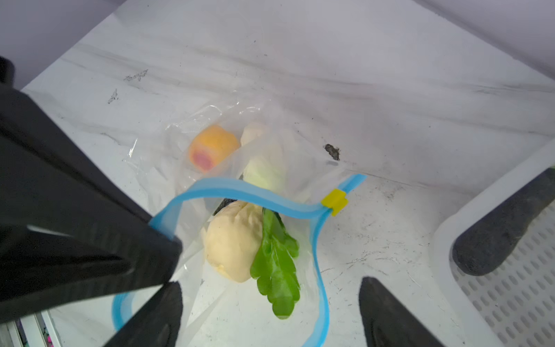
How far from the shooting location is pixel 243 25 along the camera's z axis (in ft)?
1.33

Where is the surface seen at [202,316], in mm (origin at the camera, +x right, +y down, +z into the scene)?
(-95, 168, 304)

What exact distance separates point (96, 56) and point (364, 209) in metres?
0.55

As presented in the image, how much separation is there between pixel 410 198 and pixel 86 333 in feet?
1.50

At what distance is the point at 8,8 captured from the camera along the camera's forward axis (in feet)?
1.28

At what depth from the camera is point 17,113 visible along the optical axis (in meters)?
0.07

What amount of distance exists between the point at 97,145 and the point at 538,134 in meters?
0.64

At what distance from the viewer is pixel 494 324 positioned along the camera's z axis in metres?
0.27

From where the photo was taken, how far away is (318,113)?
0.35 metres

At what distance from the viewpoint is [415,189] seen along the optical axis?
12.19 inches

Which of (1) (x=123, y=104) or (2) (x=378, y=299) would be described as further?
(1) (x=123, y=104)

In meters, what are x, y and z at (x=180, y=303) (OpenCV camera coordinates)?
(-0.040, 0.050, 0.098)

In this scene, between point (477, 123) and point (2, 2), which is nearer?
point (477, 123)

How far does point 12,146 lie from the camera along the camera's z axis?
6.3 cm

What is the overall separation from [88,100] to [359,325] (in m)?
0.54

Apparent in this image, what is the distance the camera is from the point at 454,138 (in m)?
0.32

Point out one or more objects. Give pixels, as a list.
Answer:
- zipper (245, 192)

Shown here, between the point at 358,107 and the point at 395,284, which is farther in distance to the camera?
the point at 358,107
